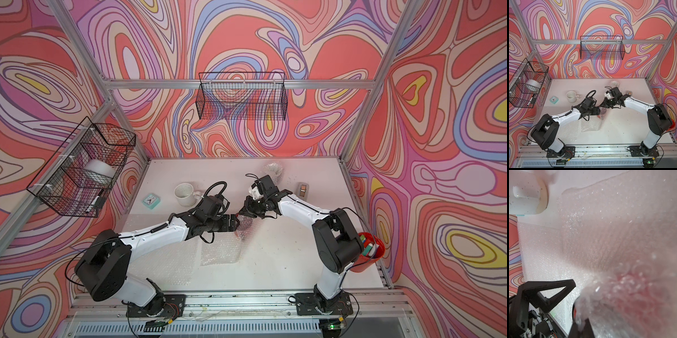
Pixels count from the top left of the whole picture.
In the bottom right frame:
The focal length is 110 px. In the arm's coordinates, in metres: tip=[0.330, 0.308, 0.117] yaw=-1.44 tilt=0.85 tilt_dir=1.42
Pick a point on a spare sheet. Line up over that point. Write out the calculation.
Spare sheet: at (539, 255)
Going straight down, the gripper lands at: (635, 283)
Offset right in the picture: about -0.347 m
Offset up in the picture: about -0.022 m (as if seen from straight overhead; perspective puts the point's pixel above the landing spot)
Picture right, in the arm's axes = (cos(yaw), sin(yaw)) = (cos(-1.44), sin(-1.44)) = (0.130, -0.991)
Picture up, in the arm's axes = (-sin(yaw), cos(yaw)) = (0.991, 0.130)
Move = offset right * picture right + offset up * picture up = -0.347 * (0.130, -0.991) + (-0.022) * (0.991, 0.130) = (-0.067, 0.341) m
Target = tip + move = (0.330, 0.308) + (-0.067, 0.341) = (0.263, 0.649) m
Distance to move = sqrt((-0.067)^2 + 0.341^2) = 0.348 m
Lined up to begin with (within 0.02 m)? 0.348 >= 0.02, so no
